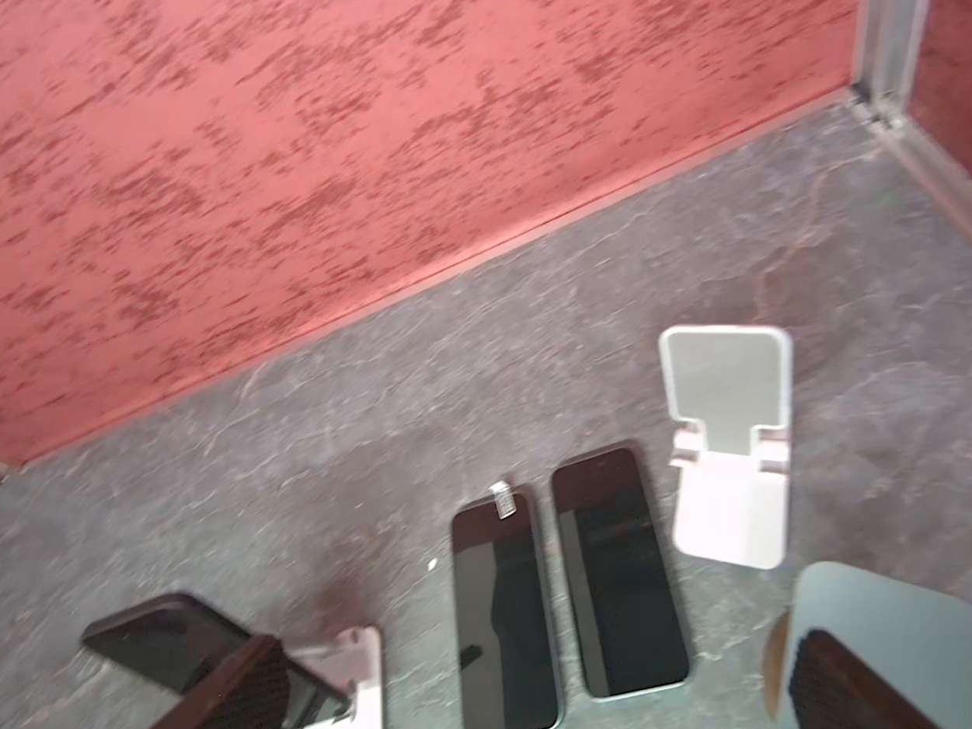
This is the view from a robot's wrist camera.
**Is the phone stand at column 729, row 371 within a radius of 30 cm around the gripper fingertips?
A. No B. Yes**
B. Yes

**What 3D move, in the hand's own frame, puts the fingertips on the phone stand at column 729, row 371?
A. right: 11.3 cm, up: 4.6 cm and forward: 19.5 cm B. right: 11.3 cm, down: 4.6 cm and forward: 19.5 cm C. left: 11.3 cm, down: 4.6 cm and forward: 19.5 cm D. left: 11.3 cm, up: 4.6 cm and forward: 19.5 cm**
B. right: 11.3 cm, down: 4.6 cm and forward: 19.5 cm

